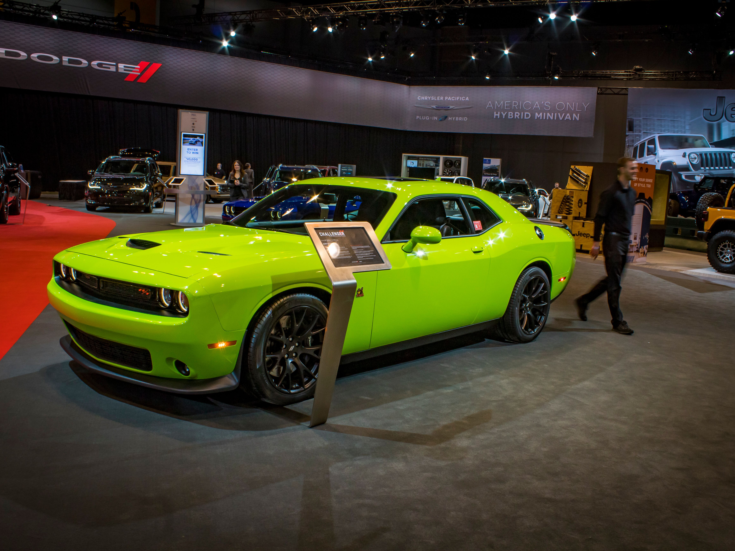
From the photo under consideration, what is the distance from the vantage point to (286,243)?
3927mm

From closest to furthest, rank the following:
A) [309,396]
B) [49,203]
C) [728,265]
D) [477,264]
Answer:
[309,396], [477,264], [728,265], [49,203]

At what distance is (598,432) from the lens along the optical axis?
3656 millimetres

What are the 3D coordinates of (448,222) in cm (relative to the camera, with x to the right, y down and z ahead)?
(64, -42, 486)

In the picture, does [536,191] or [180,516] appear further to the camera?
[536,191]

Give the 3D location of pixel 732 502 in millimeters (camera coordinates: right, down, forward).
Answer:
(1720, 1069, 2890)

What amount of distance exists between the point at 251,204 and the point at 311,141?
16.2 meters

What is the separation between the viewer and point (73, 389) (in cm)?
386

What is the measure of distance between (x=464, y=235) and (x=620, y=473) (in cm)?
222

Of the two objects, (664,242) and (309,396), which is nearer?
(309,396)

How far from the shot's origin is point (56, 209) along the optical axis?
16711 mm

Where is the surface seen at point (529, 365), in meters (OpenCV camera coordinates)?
(1.30, 0.72, 4.93)

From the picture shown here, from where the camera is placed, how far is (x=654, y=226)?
14411 mm

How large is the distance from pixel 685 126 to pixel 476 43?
10002 millimetres

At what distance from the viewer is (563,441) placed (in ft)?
11.5

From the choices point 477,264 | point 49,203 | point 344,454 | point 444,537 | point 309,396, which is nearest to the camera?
point 444,537

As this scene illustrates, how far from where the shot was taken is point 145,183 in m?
16.6

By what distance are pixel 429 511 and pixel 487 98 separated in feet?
81.4

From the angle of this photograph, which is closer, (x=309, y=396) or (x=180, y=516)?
(x=180, y=516)

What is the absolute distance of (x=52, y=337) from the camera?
198 inches

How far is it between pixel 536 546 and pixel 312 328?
71.7 inches

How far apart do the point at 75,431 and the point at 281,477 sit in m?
1.20

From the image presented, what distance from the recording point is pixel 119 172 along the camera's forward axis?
1707cm
